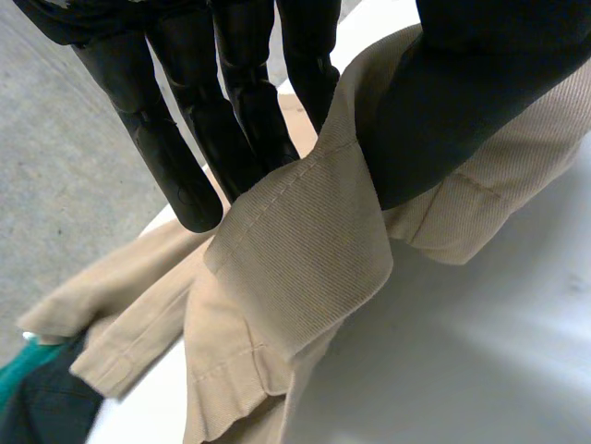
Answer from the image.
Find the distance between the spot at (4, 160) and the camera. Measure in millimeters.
roughly 563 mm

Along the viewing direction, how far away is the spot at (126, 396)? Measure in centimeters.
roughly 29.7 cm

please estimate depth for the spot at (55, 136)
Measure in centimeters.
roughly 59.4 cm

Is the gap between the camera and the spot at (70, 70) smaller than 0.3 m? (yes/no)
no

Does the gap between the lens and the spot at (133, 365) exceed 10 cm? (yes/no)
yes

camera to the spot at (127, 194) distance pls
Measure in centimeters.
roughly 66.4 cm

